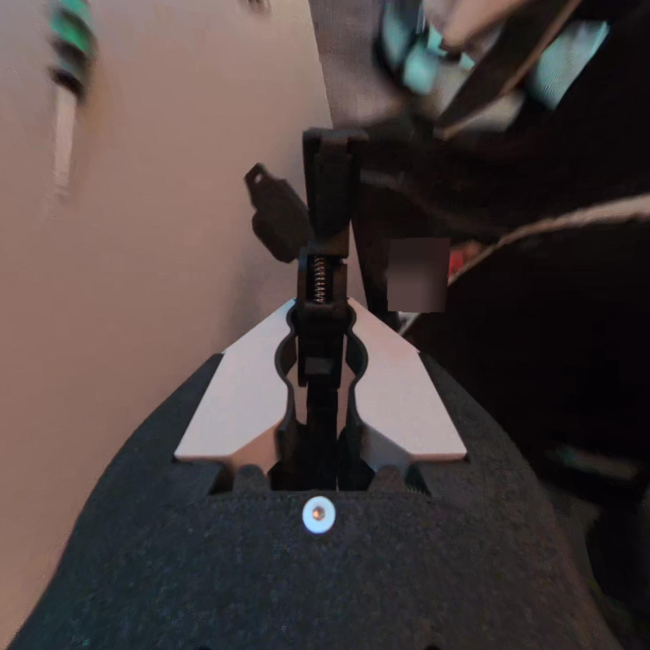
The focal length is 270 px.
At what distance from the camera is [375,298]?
0.299 m

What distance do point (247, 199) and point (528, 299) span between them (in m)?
0.278

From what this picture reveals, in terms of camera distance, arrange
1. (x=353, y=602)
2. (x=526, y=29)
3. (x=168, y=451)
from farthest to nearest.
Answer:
(x=526, y=29) → (x=168, y=451) → (x=353, y=602)

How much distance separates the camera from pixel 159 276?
202mm

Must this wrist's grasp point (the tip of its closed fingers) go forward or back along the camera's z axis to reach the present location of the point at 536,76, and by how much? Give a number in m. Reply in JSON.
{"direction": "forward", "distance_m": 0.107}

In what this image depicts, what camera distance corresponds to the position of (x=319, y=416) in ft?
0.417

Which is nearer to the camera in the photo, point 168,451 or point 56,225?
point 168,451

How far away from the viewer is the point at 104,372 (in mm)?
181

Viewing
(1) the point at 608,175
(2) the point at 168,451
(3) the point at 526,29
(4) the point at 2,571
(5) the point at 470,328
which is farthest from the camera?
(5) the point at 470,328

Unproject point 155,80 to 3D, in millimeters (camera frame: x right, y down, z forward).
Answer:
(-135, -195, 218)

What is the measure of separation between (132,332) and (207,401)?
15.3 cm

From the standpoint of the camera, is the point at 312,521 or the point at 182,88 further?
the point at 182,88

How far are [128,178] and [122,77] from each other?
0.081 metres

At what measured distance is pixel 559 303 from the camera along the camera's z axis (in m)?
0.245

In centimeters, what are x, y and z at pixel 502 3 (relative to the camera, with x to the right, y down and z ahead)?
(5.1, -9.3, 7.9)

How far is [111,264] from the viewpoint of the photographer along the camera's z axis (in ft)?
0.625

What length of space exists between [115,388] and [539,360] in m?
0.366

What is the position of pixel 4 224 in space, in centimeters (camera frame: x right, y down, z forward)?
(-19.9, -6.2, 16.9)

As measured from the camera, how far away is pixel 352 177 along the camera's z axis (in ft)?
0.304

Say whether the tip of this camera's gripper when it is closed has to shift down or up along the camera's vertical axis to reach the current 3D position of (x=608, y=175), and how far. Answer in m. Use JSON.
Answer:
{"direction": "up", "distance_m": 0.107}

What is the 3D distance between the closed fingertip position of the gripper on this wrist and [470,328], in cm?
22.1

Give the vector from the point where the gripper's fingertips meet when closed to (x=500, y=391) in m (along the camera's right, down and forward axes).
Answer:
(0.195, 0.089, 0.151)

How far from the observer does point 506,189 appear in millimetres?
287

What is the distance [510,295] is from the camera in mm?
271

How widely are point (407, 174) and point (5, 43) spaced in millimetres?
333

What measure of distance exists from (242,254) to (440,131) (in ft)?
0.548
